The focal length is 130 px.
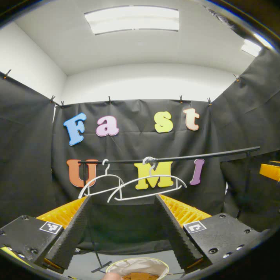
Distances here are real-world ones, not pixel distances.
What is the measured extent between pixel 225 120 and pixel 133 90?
4.256 ft

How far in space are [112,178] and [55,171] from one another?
53.0 cm

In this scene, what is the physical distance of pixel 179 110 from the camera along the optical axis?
1.182 metres

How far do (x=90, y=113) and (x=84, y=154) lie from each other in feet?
1.481

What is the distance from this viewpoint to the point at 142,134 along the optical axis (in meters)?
1.070

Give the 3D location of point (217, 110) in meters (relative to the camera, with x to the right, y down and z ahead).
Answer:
(0.756, -0.322, 1.023)

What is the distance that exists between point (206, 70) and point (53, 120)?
89.72 inches

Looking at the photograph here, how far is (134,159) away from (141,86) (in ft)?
4.296

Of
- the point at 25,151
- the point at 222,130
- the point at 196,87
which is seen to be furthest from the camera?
the point at 196,87

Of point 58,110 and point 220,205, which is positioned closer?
point 220,205

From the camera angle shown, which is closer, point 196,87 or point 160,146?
point 160,146

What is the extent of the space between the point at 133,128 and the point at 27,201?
1175 millimetres

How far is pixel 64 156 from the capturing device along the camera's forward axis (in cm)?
96.1

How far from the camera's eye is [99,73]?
5.793ft

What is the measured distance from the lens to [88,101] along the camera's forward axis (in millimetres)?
1181

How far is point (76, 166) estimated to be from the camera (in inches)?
37.22

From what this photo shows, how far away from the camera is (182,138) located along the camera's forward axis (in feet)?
3.567

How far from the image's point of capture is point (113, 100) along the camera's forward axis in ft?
3.781

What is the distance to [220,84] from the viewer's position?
1.442 m

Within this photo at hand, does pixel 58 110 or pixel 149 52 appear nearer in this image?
pixel 58 110

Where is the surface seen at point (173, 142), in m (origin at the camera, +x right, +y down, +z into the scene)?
(0.301, 0.022, 1.089)

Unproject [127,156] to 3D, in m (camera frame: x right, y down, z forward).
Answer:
(-0.101, 0.150, 1.018)

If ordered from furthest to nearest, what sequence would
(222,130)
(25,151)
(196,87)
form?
1. (196,87)
2. (222,130)
3. (25,151)
